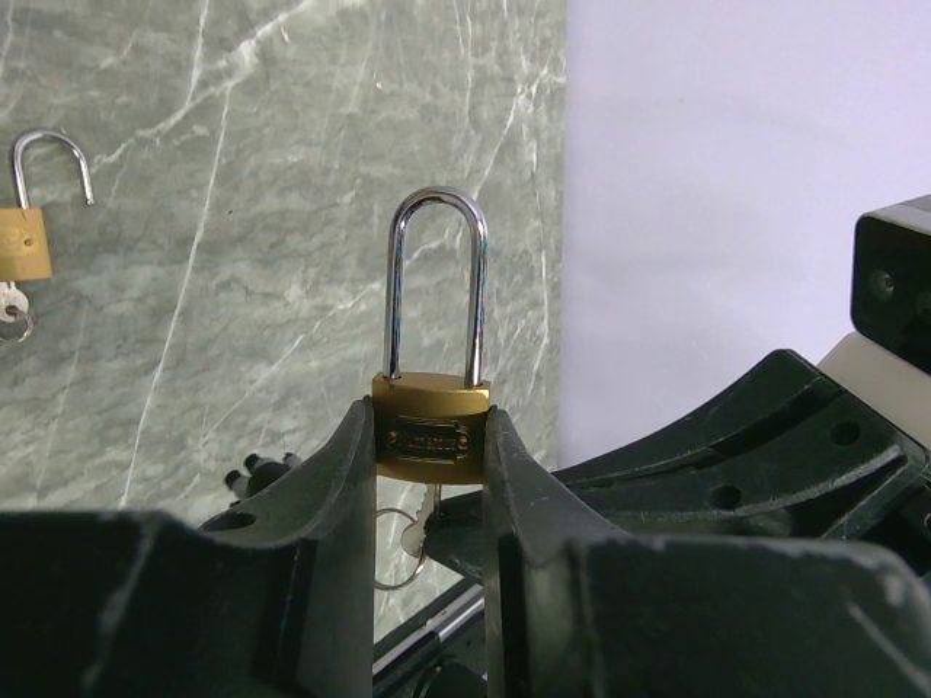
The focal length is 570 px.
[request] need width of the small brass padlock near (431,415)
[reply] About 24 mm
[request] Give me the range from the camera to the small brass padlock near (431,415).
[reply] About 140 mm
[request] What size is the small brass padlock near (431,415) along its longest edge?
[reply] About 73 mm
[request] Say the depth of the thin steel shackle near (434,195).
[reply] About 135 mm
